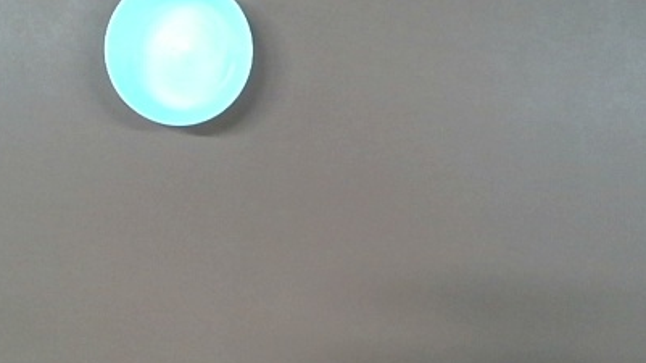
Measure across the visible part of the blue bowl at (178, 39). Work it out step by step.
Real size ≈ 12.1 cm
Edge pixels: (105, 50), (252, 50)
Size in pixels = 252 − 105 = 147 px
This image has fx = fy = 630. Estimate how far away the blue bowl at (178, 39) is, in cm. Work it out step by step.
Distance = focal length × real size ÷ size in pixels = 630 × 12.1 ÷ 147 = 51.9 cm
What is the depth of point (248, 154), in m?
0.556
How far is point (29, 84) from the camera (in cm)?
55.3
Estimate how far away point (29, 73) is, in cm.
55.1
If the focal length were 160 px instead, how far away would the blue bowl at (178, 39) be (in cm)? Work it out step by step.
Distance = focal length × real size ÷ size in pixels = 160 × 12.1 ÷ 147 = 13.2 cm
